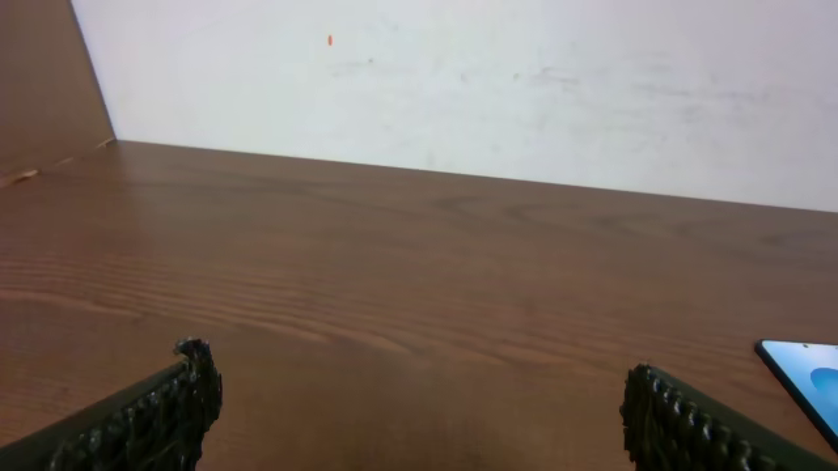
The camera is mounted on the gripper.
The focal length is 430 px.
**Find the distance between the phone seen at x=801, y=364 and the camera. (in cm) A rough figure will do.**
32 centimetres.

**Should the end effector go left or right so it's aligned with the phone seen at x=801, y=364?**
Right.

